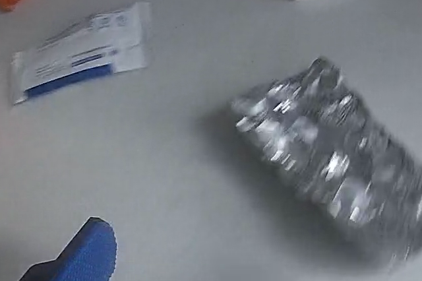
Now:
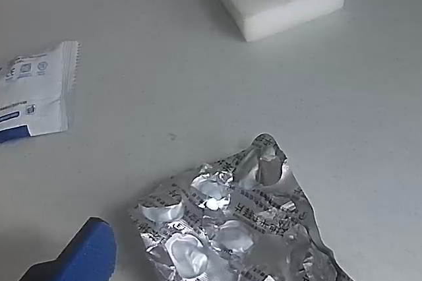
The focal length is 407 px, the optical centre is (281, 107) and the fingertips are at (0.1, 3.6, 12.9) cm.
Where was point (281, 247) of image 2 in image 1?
[341, 132]
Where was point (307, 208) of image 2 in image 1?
[359, 103]
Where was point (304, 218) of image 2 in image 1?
[358, 109]
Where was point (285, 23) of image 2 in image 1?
out of view
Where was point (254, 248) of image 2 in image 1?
[320, 135]
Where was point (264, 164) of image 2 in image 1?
[323, 77]
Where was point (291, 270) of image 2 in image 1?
[350, 148]
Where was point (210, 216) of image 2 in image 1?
[284, 115]
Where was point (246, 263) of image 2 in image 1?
[315, 145]
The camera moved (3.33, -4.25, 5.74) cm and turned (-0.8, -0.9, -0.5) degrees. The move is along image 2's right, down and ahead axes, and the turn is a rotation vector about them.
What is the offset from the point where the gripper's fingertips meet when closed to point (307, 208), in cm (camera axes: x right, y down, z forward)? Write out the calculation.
Same point in image 1: (359, 103)
Lens distortion: small
Without the rotation = (359, 103) rotated by (0.8, 0.9, 0.5) degrees = (366, 98)
Parallax in y = 98 − 208 = -110 px
Pixels from centre = 98 − 107 = -9 px
Depth = (focal length × move down − pixels from centre × move ahead) / parallax = (407 × (-4.25) − (-9) × 5.74) / (-110) = (-1729.75 − (-51.66)) / (-110) = -1678.09 / (-110) = 15.3 cm
Right of the camera = (x − centre x) × depth / focal length = (307 − 281) × 15.3 / 407 = 1.0 cm
Down from the camera = (y − centre y) × depth / focal length = (208 − 107) × 15.3 / 407 = 3.8 cm
Offset = (right, down, depth) − fingertips = (1.0, 3.8, 15.3) − (0.1, 3.6, 12.9) = (0.9, 0.2, 2.4) cm
Between the fingers? no
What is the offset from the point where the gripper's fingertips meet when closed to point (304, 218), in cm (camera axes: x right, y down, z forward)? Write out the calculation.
Same point in image 1: (358, 109)
Lens distortion: small
Without the rotation = (358, 109) rotated by (0.8, 0.9, 0.5) degrees = (365, 104)
Parallax in y = 104 − 218 = -114 px
Pixels from centre = 104 − 107 = -3 px
Depth = (focal length × move down − pixels from centre × move ahead) / parallax = (407 × (-4.25) − (-3) × 5.74) / (-114) = (-1729.75 − (-17.22)) / (-114) = -1712.53 / (-114) = 15.0 cm
Right of the camera = (x − centre x) × depth / focal length = (304 − 281) × 15.0 / 407 = 0.8 cm
Down from the camera = (y − centre y) × depth / focal length = (218 − 107) × 15.0 / 407 = 4.1 cm
Offset = (right, down, depth) − fingertips = (0.8, 4.1, 15.0) − (0.1, 3.6, 12.9) = (0.7, 0.5, 2.1) cm
Between the fingers? no
